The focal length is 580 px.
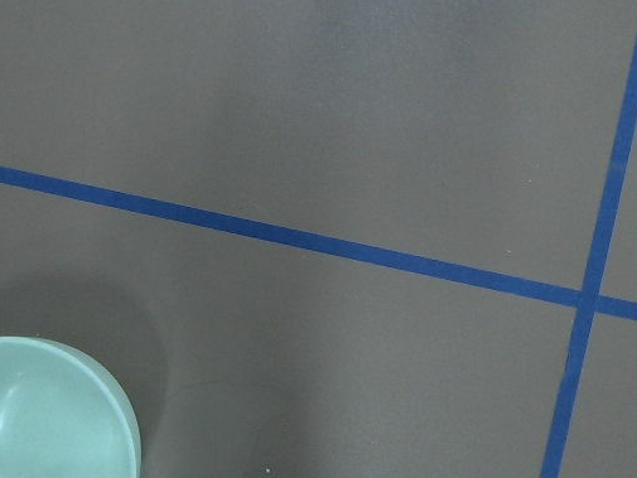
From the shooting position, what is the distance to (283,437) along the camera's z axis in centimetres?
34.9

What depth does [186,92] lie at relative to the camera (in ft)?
1.131

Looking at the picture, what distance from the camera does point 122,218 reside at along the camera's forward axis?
0.347 m

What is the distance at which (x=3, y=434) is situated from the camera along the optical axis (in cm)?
34.0

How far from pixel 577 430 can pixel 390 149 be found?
0.194m

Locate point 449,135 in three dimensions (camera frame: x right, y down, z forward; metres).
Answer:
(0.077, -0.061, 0.343)

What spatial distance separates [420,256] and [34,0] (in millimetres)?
282

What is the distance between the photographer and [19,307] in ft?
1.148

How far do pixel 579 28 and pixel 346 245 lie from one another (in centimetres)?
18.5

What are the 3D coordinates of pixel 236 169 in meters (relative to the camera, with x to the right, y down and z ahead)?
(-0.049, -0.042, 0.346)

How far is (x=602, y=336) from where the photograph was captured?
34.5cm

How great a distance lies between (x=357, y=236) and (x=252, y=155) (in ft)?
0.258

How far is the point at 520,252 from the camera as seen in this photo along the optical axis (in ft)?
1.130

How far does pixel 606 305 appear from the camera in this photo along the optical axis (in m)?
0.344

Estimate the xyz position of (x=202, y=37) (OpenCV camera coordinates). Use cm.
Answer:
(-7.0, -12.2, 34.4)

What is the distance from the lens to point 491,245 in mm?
345

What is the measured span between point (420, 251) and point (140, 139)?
181 millimetres

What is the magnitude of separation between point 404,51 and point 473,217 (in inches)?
4.18
